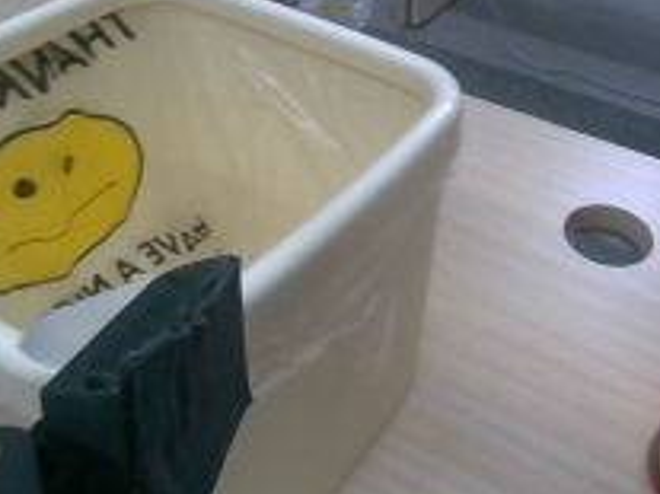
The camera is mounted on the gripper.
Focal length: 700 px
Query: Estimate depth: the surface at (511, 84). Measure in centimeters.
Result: 160.8 cm
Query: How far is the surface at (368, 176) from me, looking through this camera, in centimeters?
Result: 18.2 cm
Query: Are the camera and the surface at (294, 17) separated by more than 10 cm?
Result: Yes
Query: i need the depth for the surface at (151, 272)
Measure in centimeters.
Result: 34.5 cm
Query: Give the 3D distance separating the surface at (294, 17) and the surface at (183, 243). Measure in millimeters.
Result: 137 mm
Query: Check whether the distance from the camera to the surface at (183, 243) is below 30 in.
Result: Yes
